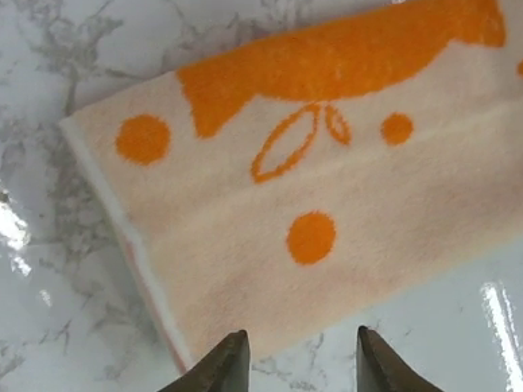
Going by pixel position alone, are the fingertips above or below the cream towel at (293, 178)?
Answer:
Below.
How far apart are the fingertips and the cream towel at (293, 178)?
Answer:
~10.4 cm.
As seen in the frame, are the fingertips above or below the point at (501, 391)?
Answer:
Above.
